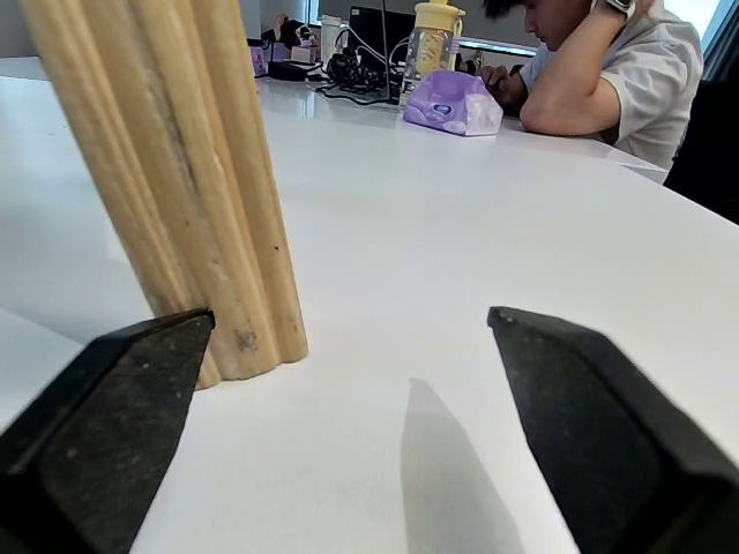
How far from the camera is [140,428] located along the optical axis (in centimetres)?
6.8

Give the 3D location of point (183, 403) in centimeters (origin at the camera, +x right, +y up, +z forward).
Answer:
(-4.2, -2.5, 8.2)

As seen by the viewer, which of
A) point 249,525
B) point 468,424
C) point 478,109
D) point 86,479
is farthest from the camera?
point 478,109

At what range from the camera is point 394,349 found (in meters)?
0.13

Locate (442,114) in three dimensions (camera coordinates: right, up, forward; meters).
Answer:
(0.114, 0.264, 0.508)

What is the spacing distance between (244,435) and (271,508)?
0.02 m

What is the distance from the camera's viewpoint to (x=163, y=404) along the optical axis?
2.97 inches

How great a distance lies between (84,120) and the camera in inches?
2.93

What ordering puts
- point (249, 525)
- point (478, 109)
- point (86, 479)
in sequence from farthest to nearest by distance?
point (478, 109)
point (249, 525)
point (86, 479)

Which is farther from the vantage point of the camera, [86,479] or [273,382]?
[273,382]

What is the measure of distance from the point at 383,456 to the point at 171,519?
0.05 meters

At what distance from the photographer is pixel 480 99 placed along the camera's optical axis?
0.50 m

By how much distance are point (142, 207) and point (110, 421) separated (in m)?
0.05

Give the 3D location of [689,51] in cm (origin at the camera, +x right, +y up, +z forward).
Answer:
(62.2, 46.9, 64.9)

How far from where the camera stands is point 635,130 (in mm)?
702

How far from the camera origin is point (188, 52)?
78mm

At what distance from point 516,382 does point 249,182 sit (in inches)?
3.36

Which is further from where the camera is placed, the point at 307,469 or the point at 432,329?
the point at 432,329

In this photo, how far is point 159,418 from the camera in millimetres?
74

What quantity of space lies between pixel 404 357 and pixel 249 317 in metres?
0.06

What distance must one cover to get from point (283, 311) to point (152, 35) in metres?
0.07

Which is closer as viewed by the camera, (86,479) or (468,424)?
(86,479)

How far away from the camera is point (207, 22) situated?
0.260 feet
